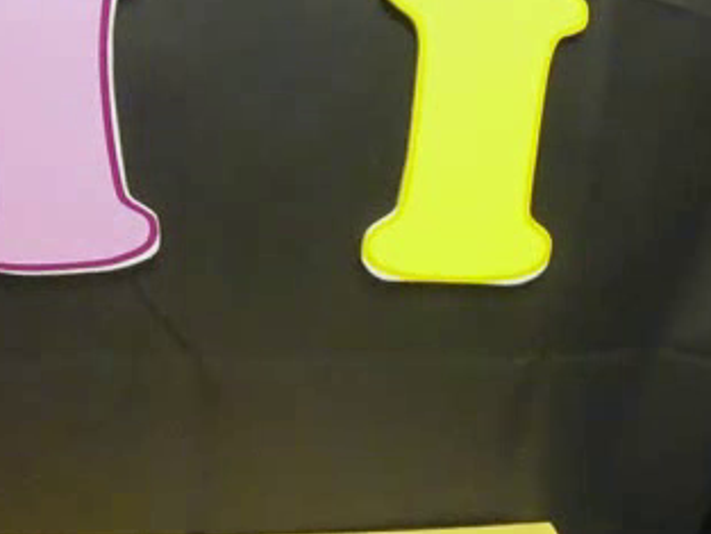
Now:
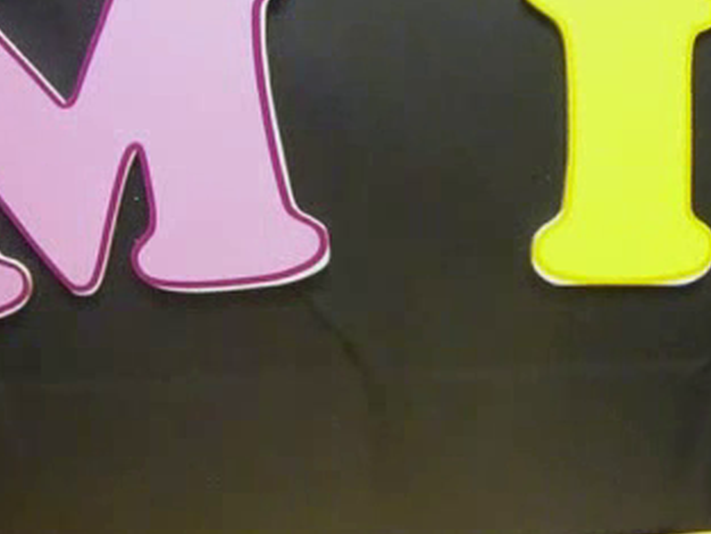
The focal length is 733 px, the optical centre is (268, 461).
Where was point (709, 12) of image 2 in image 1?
[578, 17]
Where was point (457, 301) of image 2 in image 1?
[285, 292]
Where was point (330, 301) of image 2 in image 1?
[158, 287]
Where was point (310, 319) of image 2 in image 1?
[137, 305]
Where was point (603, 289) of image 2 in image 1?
[431, 286]
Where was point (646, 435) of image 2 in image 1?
[470, 428]
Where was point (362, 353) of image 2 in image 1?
[186, 340]
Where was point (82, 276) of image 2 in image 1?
out of view
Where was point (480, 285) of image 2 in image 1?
[309, 277]
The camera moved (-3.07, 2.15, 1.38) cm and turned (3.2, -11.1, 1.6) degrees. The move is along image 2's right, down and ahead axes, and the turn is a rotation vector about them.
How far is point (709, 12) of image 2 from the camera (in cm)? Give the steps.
Match in image 1: (578, 17)
Lens distortion: too large to triangulate
Estimated depth ≈ 40.7 cm
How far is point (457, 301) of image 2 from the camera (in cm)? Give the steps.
Match in image 1: (285, 292)
Lens distortion: too large to triangulate
Estimated depth ≈ 56.6 cm
